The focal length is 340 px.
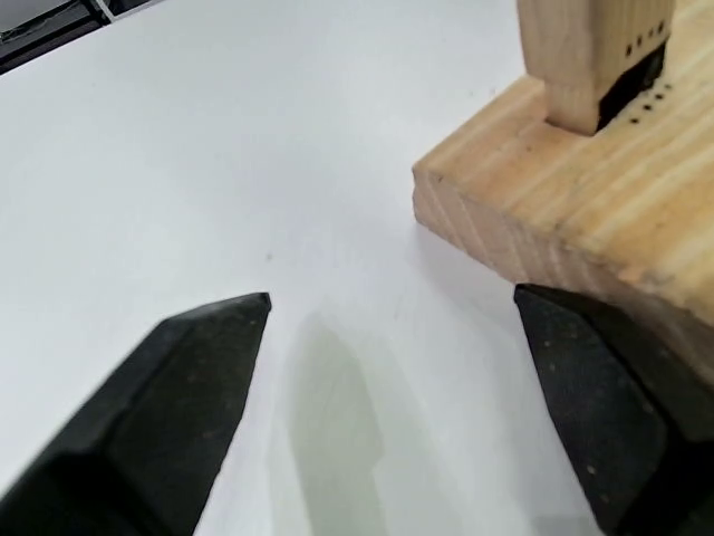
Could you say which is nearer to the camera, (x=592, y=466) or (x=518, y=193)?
(x=592, y=466)

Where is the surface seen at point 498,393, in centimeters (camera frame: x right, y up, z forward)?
(3.5, -2.9, 9.2)

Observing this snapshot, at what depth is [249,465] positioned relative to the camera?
9.4 cm

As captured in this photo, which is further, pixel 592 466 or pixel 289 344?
pixel 289 344

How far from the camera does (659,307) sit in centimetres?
6.9

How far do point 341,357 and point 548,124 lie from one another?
92 millimetres

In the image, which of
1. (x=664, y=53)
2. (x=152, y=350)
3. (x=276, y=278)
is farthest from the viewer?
(x=276, y=278)

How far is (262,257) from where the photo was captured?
135 millimetres

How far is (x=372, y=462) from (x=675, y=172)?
101 millimetres

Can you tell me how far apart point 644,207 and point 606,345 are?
0.04 m

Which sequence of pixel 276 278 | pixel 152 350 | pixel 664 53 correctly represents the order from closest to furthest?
pixel 152 350 < pixel 664 53 < pixel 276 278

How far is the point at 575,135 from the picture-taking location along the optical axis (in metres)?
0.09

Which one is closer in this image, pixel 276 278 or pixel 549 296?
pixel 549 296

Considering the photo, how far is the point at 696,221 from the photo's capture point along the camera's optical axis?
0.07 metres

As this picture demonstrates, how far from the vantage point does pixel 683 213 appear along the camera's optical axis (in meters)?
0.07

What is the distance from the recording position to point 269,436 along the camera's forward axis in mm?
98

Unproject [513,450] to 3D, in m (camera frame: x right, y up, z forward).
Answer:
(0.036, -0.041, 0.084)

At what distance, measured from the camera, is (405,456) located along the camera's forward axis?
3.48 inches

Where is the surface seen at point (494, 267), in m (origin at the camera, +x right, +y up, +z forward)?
(0.041, 0.006, 0.109)

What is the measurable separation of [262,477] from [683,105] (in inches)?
5.82

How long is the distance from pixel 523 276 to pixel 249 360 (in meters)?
0.08

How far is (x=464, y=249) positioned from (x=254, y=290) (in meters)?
0.08

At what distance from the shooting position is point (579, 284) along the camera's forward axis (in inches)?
3.14
